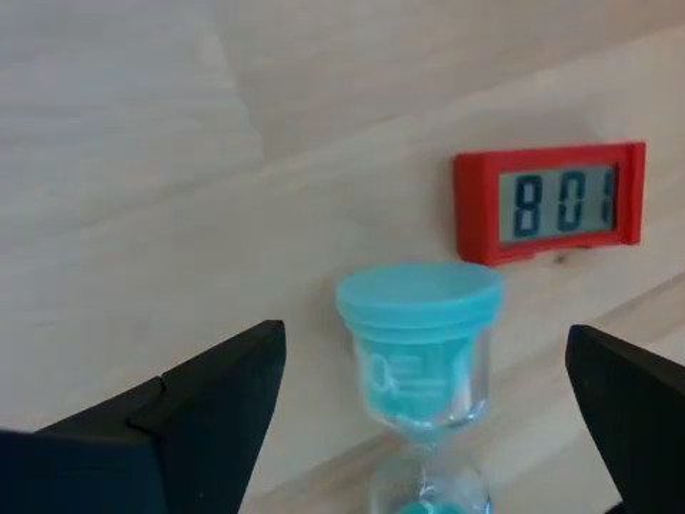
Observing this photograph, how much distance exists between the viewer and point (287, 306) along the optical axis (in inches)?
5.38

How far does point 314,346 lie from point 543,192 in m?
0.085

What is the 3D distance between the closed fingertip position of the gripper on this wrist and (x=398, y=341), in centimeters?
1.0

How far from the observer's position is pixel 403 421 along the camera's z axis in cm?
12.5

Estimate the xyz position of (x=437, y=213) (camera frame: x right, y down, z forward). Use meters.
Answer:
(0.030, -0.014, 0.145)

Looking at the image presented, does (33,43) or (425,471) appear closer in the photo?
(33,43)

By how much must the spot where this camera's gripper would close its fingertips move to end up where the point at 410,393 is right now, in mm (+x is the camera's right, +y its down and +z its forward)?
(-1, 16, 13)

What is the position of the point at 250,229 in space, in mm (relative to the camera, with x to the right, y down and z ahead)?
(-25, -8, 130)

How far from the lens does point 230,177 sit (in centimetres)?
12.7

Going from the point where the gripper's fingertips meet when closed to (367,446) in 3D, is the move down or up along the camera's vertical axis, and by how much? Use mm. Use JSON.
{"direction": "down", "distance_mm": 43}

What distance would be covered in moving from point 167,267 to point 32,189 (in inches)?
1.38

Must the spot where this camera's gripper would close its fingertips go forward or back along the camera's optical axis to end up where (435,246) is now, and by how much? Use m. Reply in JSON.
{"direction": "forward", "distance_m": 0.038}

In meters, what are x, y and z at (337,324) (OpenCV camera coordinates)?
(-0.001, 0.021, 0.142)

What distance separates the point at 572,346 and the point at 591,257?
8.0cm

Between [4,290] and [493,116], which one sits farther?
[493,116]

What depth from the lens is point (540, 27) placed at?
0.143 m

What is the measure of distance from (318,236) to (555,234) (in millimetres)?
76

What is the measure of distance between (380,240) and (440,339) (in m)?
0.039

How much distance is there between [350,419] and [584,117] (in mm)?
130

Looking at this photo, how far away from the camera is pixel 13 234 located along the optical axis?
11.6cm

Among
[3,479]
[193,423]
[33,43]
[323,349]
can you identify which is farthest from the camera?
[323,349]

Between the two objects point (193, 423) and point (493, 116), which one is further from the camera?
point (493, 116)

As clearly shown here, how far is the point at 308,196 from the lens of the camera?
13.3 cm

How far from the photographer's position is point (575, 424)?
0.177 m

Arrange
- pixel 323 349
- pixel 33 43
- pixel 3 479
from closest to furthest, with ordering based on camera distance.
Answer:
pixel 3 479 → pixel 33 43 → pixel 323 349

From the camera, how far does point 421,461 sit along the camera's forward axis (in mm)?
159

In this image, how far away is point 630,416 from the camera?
0.255ft
